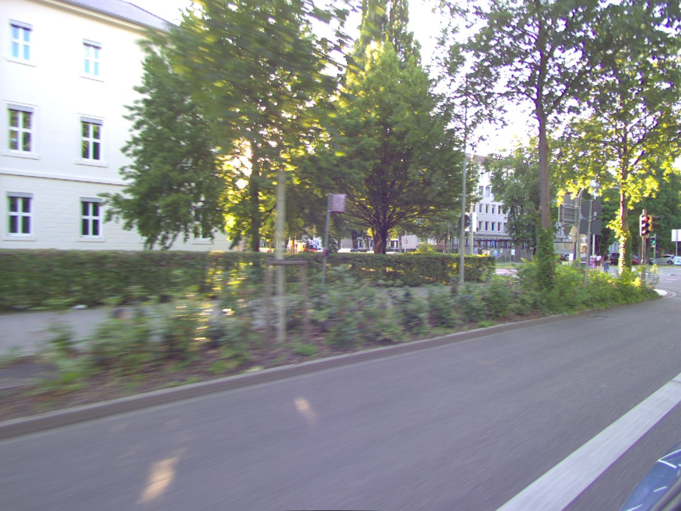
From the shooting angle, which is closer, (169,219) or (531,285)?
(531,285)

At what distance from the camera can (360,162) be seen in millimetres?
15350

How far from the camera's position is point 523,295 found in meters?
9.83

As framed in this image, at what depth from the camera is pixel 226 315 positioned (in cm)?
675

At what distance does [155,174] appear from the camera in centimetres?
1348

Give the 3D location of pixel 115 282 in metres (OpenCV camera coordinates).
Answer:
(-5.19, 0.59, 9.65)

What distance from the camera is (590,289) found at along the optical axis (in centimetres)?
1284

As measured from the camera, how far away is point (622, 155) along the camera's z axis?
16497 millimetres

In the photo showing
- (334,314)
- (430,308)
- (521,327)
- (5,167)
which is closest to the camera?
(334,314)

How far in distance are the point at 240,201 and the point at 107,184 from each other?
1368 cm

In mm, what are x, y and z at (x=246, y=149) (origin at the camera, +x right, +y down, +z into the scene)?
(-1405, -1528, 6292)

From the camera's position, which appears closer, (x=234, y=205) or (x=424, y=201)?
(x=234, y=205)

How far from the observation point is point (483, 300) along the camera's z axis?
946cm

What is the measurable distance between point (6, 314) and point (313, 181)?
8.44 meters

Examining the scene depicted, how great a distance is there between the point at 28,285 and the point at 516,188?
6171 centimetres

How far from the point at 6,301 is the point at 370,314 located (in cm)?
750

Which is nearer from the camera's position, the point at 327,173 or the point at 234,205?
the point at 234,205

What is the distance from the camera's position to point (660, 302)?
44.2 feet

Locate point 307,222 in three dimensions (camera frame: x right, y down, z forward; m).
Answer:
(-1.20, -1.14, 15.26)

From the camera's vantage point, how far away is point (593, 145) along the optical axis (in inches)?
562

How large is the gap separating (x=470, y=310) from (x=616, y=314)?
469cm

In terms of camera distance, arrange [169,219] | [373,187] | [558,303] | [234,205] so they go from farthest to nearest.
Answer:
[373,187] > [169,219] > [234,205] > [558,303]

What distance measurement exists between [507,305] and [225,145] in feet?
25.9
